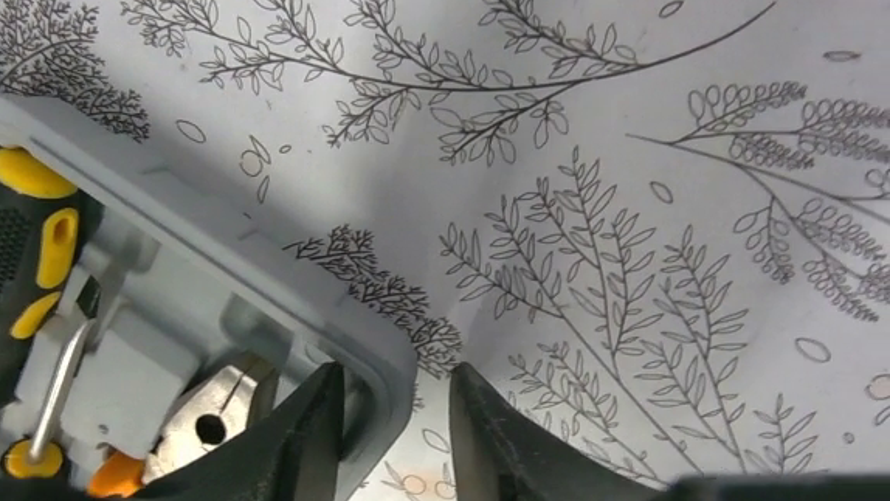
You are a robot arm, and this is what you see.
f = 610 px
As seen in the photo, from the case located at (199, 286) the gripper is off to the right.
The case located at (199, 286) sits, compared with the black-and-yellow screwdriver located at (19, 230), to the right in the photo.
